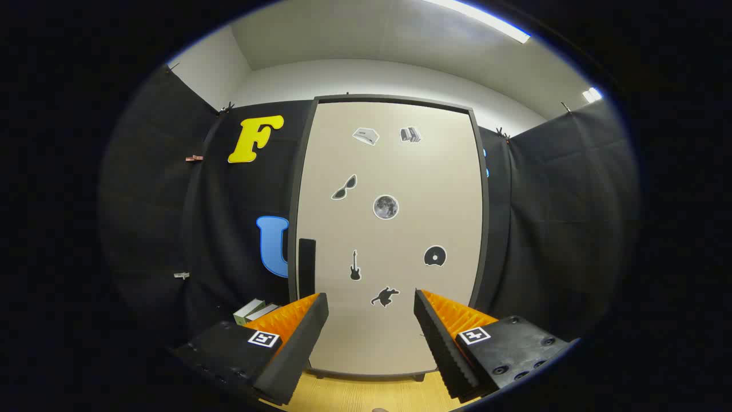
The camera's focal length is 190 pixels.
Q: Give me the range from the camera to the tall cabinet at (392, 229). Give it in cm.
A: 31.7 centimeters
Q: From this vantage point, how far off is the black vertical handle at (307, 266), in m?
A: 0.317 meters
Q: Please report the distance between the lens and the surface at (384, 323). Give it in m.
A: 0.305 meters
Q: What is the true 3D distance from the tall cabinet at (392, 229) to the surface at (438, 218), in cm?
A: 8.5 centimeters
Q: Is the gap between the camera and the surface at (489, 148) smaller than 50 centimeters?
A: no
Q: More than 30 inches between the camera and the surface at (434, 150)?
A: no
